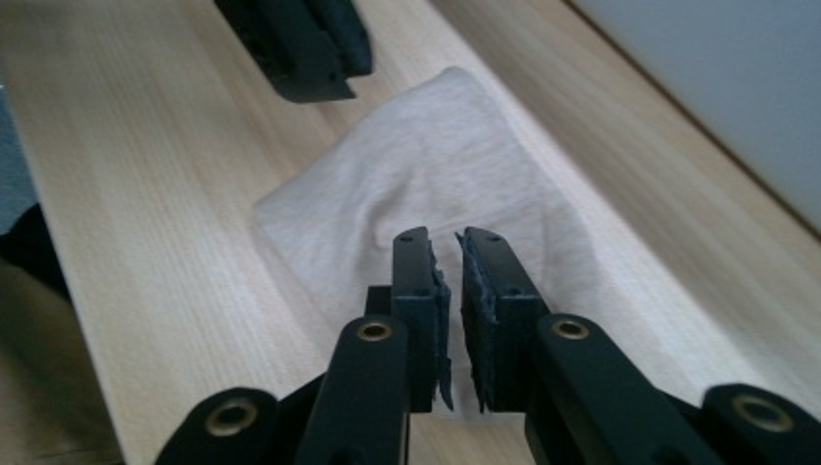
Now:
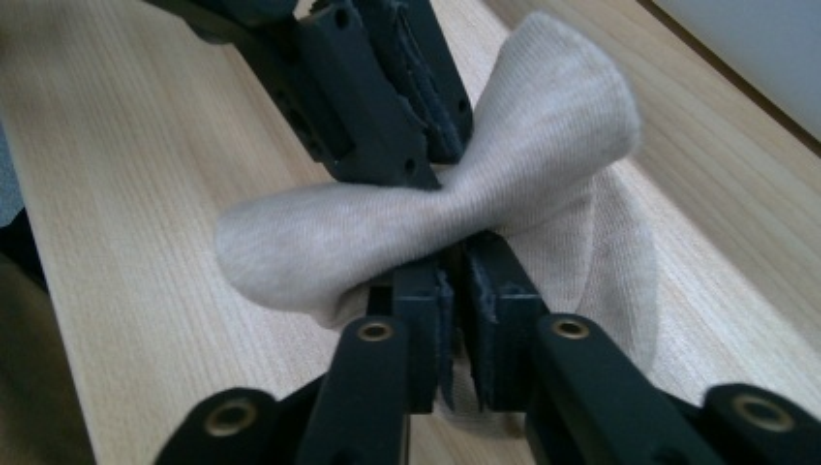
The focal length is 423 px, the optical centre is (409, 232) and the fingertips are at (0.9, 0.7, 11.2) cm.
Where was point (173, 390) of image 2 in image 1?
[187, 390]
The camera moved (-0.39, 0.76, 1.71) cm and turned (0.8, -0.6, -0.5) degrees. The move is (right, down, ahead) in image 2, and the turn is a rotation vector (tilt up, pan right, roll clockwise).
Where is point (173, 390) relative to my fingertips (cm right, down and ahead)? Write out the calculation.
Same point in image 1: (187, 390)
Lens distortion: small
With the camera's turn undone = (187, 390) rotated by (-0.8, 0.6, 0.5) degrees = (190, 394)
Parallax in x = 190 - 173 = 17 px
Pixels from centre = 190 - 409 = -219 px
Depth = (focal length · move right - pixels from centre · move ahead) / parallax = (423 · (-0.39) - (-219) · 1.71) / 17 = (-164.97 - (-374.49)) / 17 = 209.52 / 17 = 12.3 cm
Right of the camera ≈ -7.0 cm
Down from the camera ≈ 4.7 cm
Offset = (right, down, depth) - fingertips = (-7.0, 4.7, 12.3) - (0.9, 0.7, 11.2) = (-7.9, 4.0, 1.1) cm
Is that point where the fingertips would close? no
